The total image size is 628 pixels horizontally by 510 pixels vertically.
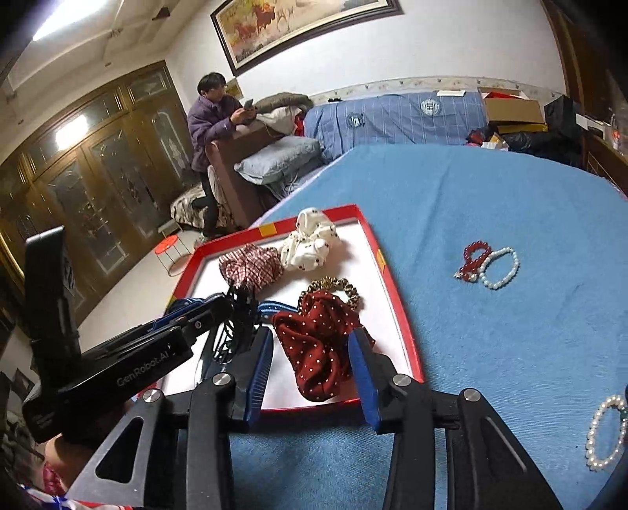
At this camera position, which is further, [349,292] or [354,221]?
[354,221]

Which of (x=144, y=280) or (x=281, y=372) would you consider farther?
(x=144, y=280)

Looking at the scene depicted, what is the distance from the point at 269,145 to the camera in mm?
1734

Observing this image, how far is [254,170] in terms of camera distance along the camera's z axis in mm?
1565

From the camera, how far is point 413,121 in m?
1.25

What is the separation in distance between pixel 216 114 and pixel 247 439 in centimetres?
193.6

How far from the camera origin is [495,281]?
200mm

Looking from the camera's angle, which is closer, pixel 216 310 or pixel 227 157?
pixel 216 310

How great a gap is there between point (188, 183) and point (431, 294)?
3.91m

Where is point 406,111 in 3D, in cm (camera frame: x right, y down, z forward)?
(64.7, -106.6, 125.5)

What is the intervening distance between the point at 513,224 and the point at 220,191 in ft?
6.42

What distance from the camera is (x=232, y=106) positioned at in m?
1.51

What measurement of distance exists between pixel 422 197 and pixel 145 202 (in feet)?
11.93

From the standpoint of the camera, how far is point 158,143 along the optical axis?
2680 millimetres

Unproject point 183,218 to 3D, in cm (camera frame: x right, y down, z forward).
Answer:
(-154.6, -65.1, 263.3)

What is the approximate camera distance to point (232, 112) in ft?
4.96

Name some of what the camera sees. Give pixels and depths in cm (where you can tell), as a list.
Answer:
- leopard-print hair tie (334, 285)
- dark red dotted scrunchie (318, 345): 15.6 cm
- pearl bracelet (501, 269)
- red bead bracelet (475, 259)

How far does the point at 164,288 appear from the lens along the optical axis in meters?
2.05
